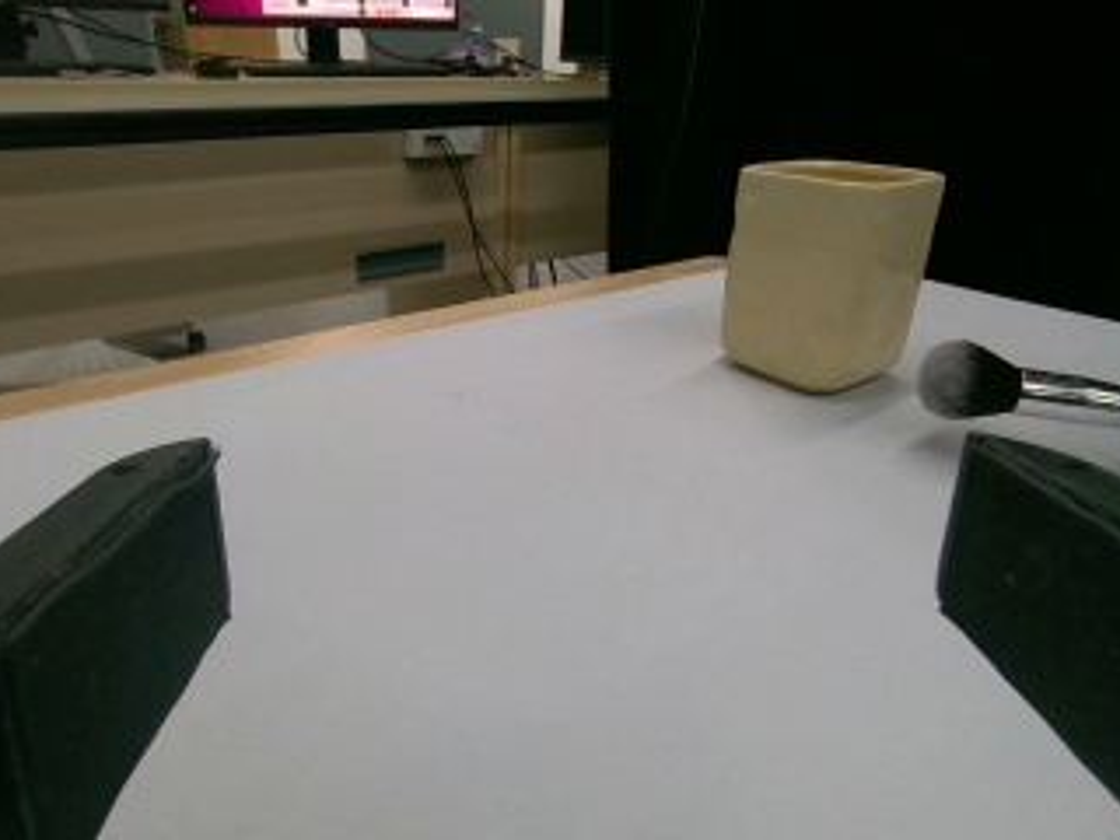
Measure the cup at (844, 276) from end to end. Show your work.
Real size ≈ 9.7 cm
Edge pixels: (728, 261), (918, 287)
Apparent size = √((918 − 728)² + (287 − 261)²) = 192 px
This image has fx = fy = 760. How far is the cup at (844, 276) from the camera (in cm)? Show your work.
Depth = focal length × real size / apparent size = 760 × 9.7 / 192 = 38.4 cm
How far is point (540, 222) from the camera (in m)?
1.80
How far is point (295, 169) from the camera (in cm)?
143.5
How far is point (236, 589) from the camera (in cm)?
25.4
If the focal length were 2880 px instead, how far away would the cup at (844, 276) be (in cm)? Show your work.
Depth = focal length × real size / apparent size = 2880 × 9.7 / 192 = 145.5 cm
